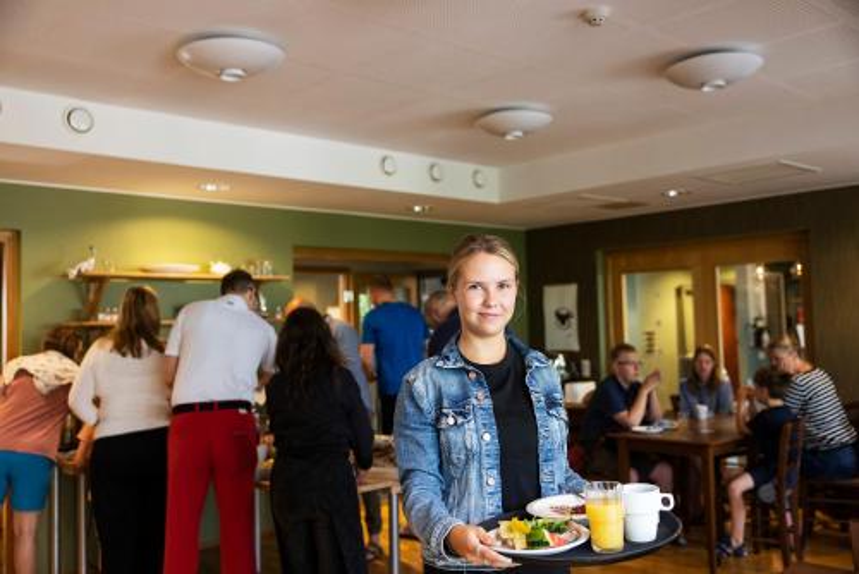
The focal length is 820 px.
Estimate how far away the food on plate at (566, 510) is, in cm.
163.4
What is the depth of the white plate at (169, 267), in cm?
511.7
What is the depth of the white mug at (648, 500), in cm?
155.6
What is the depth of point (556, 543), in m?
1.467
